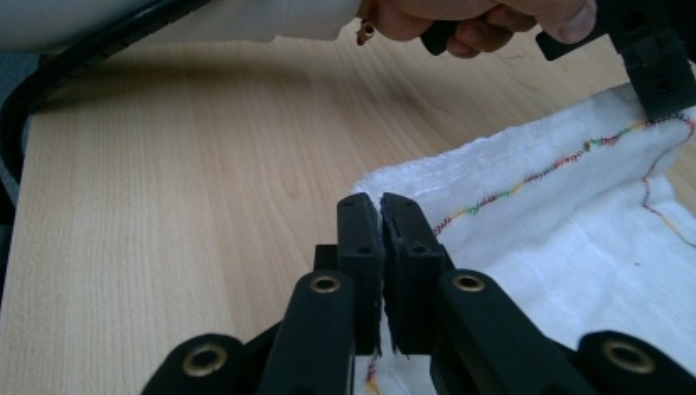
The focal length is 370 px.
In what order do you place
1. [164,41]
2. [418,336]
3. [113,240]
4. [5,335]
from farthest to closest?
[164,41]
[113,240]
[5,335]
[418,336]

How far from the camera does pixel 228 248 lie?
176 millimetres

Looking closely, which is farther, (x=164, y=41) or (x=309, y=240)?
(x=164, y=41)

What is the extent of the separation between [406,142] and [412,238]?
168 millimetres

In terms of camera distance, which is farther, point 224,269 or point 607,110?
point 607,110

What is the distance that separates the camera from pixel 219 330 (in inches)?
6.02

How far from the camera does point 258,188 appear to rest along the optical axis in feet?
0.66

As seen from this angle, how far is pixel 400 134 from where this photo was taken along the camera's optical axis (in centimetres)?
24.6

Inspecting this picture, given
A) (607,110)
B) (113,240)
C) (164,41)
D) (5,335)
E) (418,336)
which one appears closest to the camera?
(418,336)

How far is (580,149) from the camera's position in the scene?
0.597 feet

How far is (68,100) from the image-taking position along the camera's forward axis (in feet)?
0.70

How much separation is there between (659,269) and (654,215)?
0.04 metres

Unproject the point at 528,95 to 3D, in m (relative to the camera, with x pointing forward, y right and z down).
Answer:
(0.304, 0.149, -0.085)

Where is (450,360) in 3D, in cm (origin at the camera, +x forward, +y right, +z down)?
(7.2, 2.0, 3.2)

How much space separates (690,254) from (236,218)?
10.52 inches

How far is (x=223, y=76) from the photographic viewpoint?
249mm

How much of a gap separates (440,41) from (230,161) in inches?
5.76

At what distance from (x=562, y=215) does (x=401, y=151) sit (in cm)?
9.9

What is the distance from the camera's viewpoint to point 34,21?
0.18 m

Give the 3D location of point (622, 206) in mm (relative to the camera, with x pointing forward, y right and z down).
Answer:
(230, 172, 6)

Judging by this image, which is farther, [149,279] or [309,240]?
[309,240]

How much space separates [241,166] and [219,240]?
0.160 ft

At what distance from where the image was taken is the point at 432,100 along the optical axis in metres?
0.28
